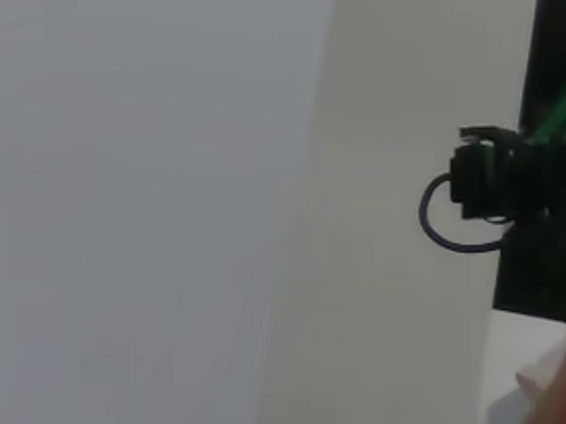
the spot at (391, 313) camera distance = 170.4 cm
the spot at (102, 162) z-depth = 83.7 cm
depth separation the spot at (176, 303) to the spot at (299, 405) = 82.1 cm
the spot at (391, 313) / the spot at (299, 405) distance = 18.4 cm
the spot at (307, 405) depth = 164.4 cm
the spot at (130, 297) depth = 81.6 cm
the spot at (66, 343) range from camera = 79.9 cm
